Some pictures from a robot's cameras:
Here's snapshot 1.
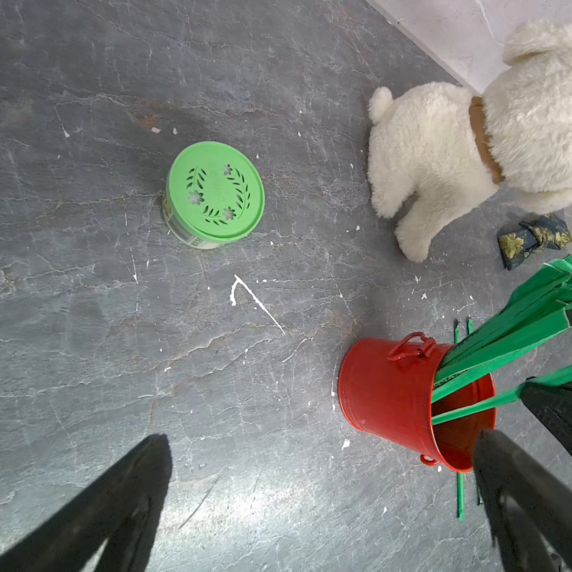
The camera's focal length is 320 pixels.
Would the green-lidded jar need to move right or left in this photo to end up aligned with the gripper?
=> right
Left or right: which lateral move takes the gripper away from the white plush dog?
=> left
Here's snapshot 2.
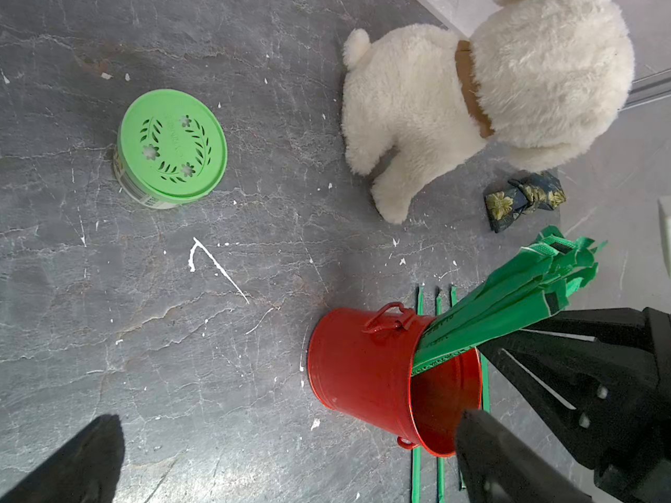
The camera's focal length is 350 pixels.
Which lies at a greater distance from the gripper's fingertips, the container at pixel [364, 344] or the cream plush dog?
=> cream plush dog
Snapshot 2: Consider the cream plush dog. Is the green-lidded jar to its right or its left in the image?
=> left
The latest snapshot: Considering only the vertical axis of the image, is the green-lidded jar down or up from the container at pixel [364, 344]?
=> up
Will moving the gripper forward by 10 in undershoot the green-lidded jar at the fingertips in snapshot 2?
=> No
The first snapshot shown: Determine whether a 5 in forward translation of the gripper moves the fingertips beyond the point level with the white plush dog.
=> No
